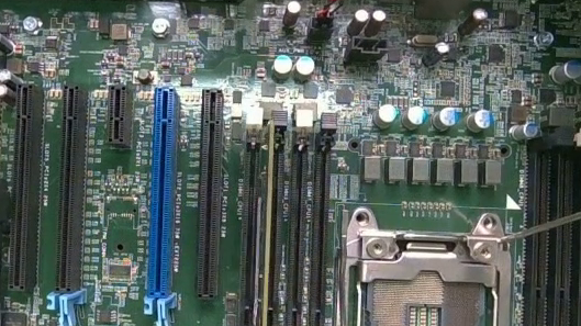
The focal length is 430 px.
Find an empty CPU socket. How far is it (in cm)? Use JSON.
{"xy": [429, 312], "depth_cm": 18.8}
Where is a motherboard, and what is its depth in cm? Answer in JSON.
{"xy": [132, 303], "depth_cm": 19.3}
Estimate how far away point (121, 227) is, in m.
0.193
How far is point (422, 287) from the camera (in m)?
0.187
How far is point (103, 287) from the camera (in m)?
0.193
